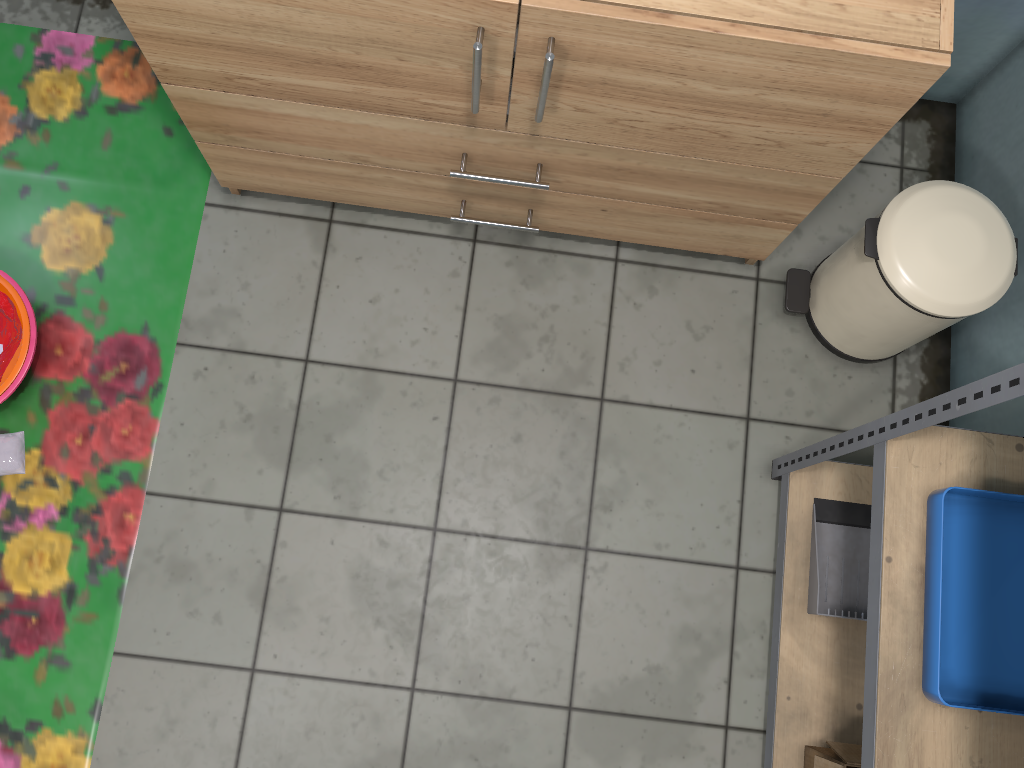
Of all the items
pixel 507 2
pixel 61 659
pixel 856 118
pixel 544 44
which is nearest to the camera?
pixel 507 2

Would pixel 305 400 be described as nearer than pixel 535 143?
No

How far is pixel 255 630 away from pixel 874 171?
5.243 feet

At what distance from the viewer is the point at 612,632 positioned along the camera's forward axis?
181.9 centimetres

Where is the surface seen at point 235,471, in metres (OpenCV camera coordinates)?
(-0.539, 0.171, 1.840)

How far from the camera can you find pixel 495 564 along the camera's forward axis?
72.15 inches

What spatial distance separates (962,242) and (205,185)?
1.454 m

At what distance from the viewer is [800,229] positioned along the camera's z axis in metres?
2.015

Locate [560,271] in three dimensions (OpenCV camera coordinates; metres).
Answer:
(0.101, -0.234, 1.964)

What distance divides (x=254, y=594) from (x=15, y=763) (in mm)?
507

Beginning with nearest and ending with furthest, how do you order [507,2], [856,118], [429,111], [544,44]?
[507,2], [544,44], [856,118], [429,111]

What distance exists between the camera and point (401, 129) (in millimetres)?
1538

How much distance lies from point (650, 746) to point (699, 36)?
1.267m

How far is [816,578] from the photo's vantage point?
172.5cm

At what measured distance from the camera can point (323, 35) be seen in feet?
4.246

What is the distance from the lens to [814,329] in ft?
6.402

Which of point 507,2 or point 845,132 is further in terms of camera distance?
point 845,132

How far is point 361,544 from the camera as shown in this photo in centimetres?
182.6

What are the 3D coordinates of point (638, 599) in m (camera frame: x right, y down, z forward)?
(0.246, 0.419, 1.835)

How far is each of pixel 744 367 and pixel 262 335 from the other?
984mm

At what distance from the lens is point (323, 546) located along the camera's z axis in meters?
1.821

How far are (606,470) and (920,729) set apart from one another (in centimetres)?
75.1

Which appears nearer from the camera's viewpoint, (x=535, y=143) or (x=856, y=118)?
(x=856, y=118)
